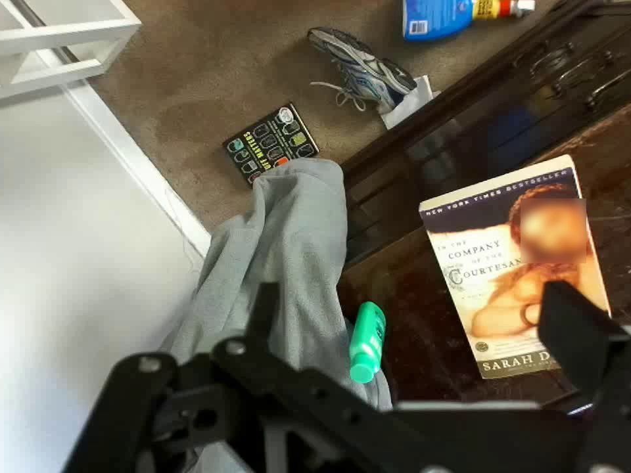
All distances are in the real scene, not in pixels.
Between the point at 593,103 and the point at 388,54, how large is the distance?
0.680 meters

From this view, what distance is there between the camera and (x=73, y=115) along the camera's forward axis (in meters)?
1.117

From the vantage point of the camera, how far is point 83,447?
0.279 feet

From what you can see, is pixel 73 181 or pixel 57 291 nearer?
pixel 57 291

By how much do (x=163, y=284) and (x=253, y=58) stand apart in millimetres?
566

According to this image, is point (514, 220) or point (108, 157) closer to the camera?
point (514, 220)

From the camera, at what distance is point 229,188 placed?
4.146 ft

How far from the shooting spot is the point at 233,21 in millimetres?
1094

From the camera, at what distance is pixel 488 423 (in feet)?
0.300

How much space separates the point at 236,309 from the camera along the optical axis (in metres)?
0.534

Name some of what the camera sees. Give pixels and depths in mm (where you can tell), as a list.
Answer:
- blue spray bottle [438, 18]
- black book [270, 145]: 1165 mm
- shoe [362, 69]: 1027 mm

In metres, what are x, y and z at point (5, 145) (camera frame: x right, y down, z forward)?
(-0.589, -0.173, 0.930)

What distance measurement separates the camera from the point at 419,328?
1.718 ft

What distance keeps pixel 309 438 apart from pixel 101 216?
1.086 meters

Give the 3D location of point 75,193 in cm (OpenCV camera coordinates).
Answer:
(-50.6, -9.1, 103.0)

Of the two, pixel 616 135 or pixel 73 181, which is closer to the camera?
pixel 616 135

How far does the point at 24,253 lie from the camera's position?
87.0cm

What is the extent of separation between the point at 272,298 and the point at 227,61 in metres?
1.096
